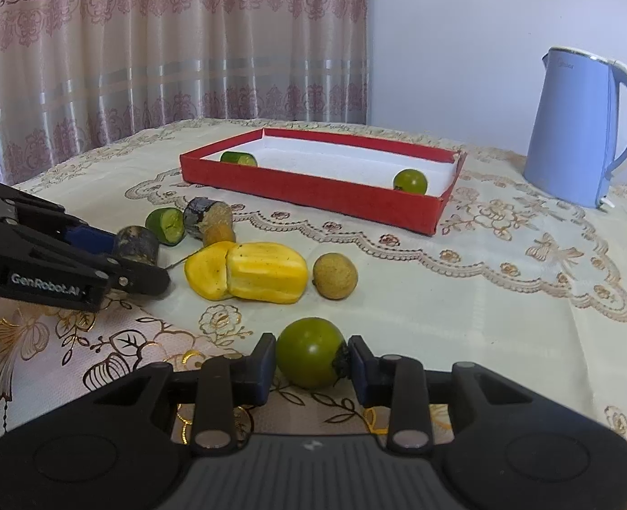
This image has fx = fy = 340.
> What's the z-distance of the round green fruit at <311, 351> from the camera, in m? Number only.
0.126
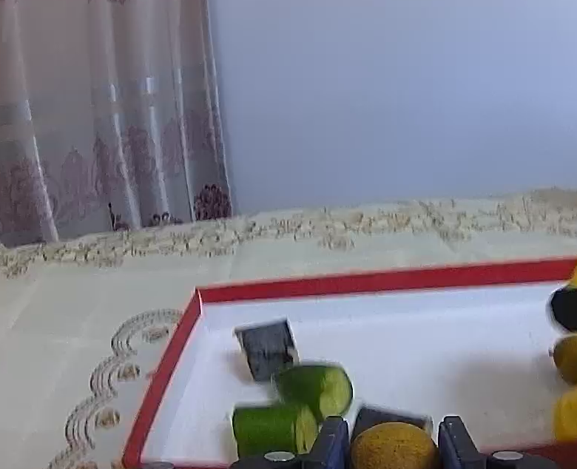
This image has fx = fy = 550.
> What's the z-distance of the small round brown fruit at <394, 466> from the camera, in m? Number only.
0.120
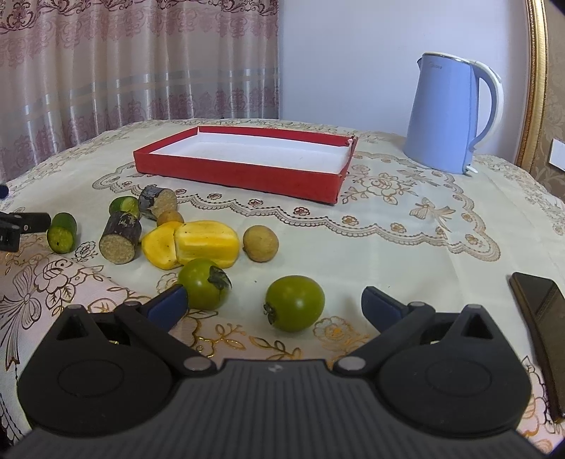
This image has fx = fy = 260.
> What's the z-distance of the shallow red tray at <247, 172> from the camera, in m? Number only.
0.300
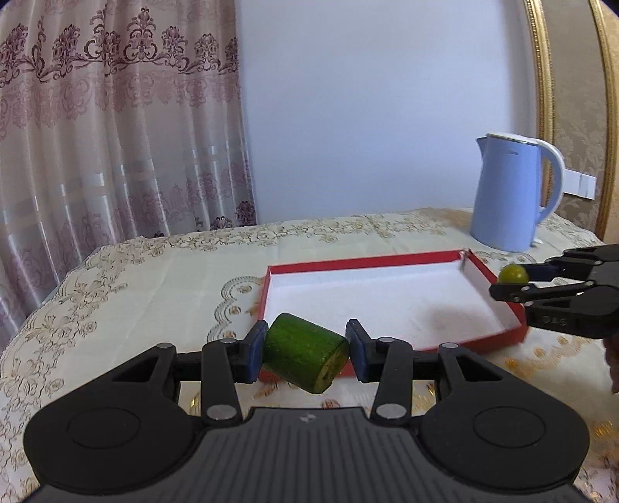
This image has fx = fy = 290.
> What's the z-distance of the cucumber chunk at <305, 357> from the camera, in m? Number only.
0.122
